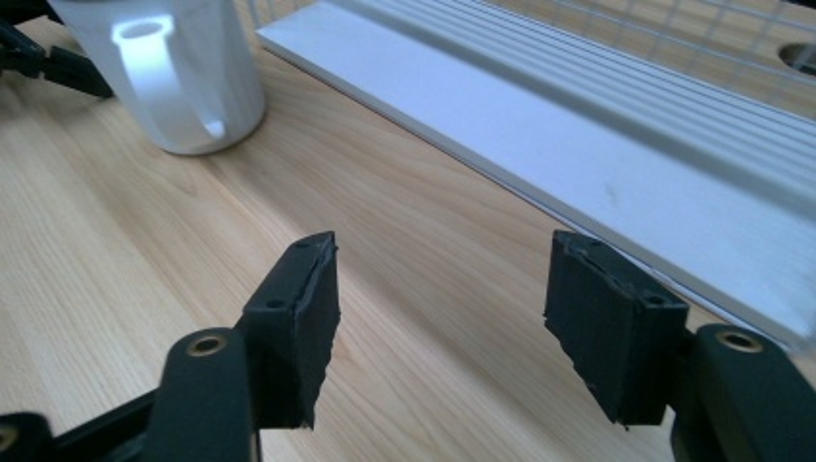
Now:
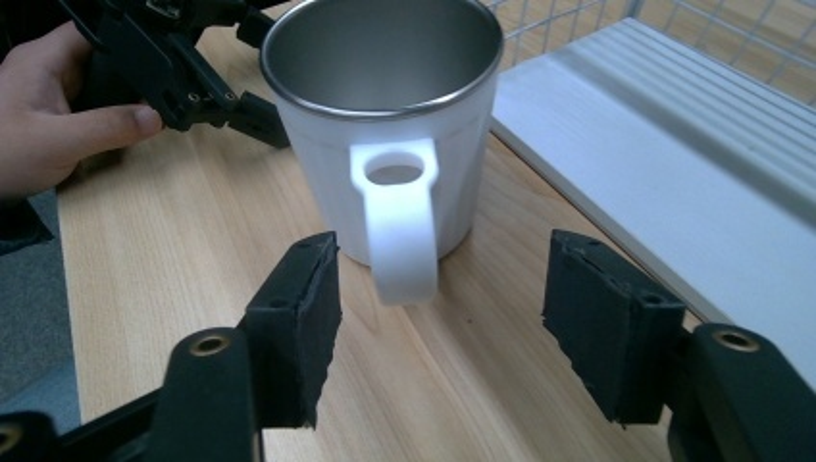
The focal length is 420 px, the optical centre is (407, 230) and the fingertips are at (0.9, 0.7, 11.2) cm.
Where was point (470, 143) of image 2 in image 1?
[211, 24]
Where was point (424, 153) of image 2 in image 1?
[164, 21]
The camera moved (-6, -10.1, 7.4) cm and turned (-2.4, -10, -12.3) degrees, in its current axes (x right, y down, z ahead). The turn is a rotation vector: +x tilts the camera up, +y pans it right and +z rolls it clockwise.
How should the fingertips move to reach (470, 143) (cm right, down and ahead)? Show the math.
Match in image 1: (211, 24)
Lens distortion: small
Corrected for the turn = (211, 24) rotated by (2.4, 10, 12.3) degrees = (338, -15)
Parallax in y = -15 - 143 = -158 px
Pixels from centre = -15 - 230 = -245 px
Depth = (focal length × move down - pixels from centre × move ahead) / parallax = (420 × (-10.1) - (-245) × 7.4) / (-158) = (-4242 - (-1813)) / (-158) = -2429 / (-158) = 15.4 cm
Right of the camera = (x - centre x) × depth / focal length = (470 - 407) × 15.4 / 420 = 2.3 cm
Down from the camera = (y - centre y) × depth / focal length = (143 - 230) × 15.4 / 420 = -3.2 cm
Offset = (right, down, depth) - fingertips = (2.3, -3.2, 15.4) - (0.9, 0.7, 11.2) = (1.4, -3.9, 4.2) cm
Between the fingers? no
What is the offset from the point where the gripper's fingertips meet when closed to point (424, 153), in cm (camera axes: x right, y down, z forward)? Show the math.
Match in image 1: (164, 21)
Lens distortion: small
Corrected for the turn = (164, 21) rotated by (2.4, 10, 12.3) degrees = (297, -23)
Parallax in y = -23 - 153 = -176 px
Pixels from centre = -23 - 230 = -253 px
Depth = (focal length × move down - pixels from centre × move ahead) / parallax = (420 × (-10.1) - (-253) × 7.4) / (-176) = (-4242 - (-1872.2)) / (-176) = -2369.8 / (-176) = 13.5 cm
Right of the camera = (x - centre x) × depth / focal length = (424 - 407) × 13.5 / 420 = 0.5 cm
Down from the camera = (y - centre y) × depth / focal length = (153 - 230) × 13.5 / 420 = -2.5 cm
Offset = (right, down, depth) - fingertips = (0.5, -2.5, 13.5) - (0.9, 0.7, 11.2) = (-0.4, -3.2, 2.3) cm
Between the fingers? no
